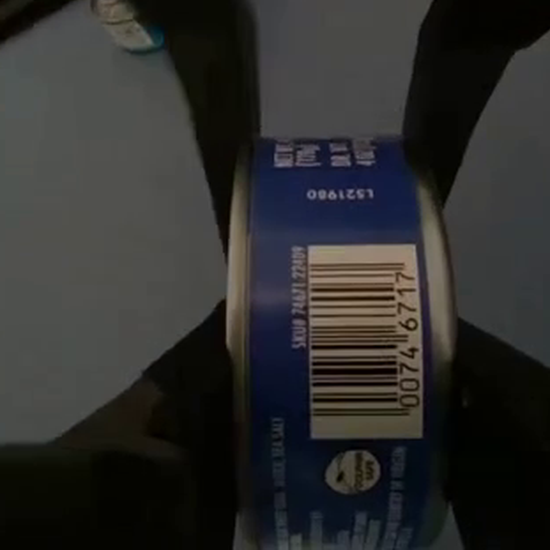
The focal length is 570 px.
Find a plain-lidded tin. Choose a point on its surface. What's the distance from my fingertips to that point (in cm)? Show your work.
Where the fingertips would meet: at (345, 336), depth ≈ 11.0 cm
Plain-lidded tin: at (342, 326), depth ≈ 8.5 cm
Forward = object depth − fingertip depth = 8.5 − 11.0 = -2.5 cm
Right of the fingertips ≈ -0.3 cm
Down from the fingertips ≈ -0.6 cm
Distance = √(forward² + right² + down²) = √((-2.5)² + (-0.3)² + (-0.6)²) = 2.6 cm
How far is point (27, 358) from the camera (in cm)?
31.7
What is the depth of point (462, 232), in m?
0.26
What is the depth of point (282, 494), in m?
0.09
